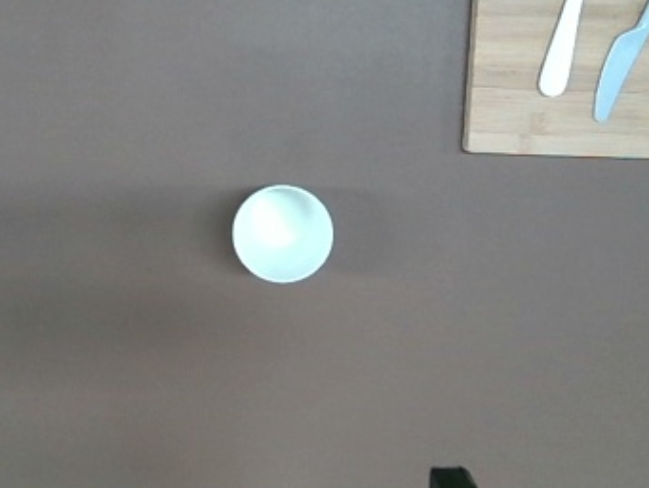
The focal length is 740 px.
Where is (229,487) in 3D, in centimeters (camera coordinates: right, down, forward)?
(-9.0, 22.7, 69.4)

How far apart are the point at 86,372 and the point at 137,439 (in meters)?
0.08

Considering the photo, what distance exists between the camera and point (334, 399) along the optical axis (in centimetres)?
68.4

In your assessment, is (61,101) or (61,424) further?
(61,424)

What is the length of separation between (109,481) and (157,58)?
391 millimetres

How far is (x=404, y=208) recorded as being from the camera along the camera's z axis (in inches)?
25.73

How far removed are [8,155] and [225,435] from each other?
319 millimetres

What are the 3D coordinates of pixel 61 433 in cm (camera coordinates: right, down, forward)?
(-24.3, 17.5, 66.9)

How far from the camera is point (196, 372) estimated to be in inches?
26.31

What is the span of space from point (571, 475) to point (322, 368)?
0.848 ft

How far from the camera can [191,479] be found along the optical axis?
2.260 feet

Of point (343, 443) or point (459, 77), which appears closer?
point (459, 77)

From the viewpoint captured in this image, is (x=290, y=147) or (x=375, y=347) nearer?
(x=290, y=147)

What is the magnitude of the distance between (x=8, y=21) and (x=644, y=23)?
53.0cm

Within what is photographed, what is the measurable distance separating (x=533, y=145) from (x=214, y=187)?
27.5 cm

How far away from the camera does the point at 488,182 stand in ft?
2.15

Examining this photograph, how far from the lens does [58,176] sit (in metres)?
0.62

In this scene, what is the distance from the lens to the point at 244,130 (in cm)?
62.7

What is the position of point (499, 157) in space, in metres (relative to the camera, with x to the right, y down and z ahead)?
(0.150, -0.076, 0.650)

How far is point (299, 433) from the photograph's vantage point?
0.69m

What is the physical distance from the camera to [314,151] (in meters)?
0.64
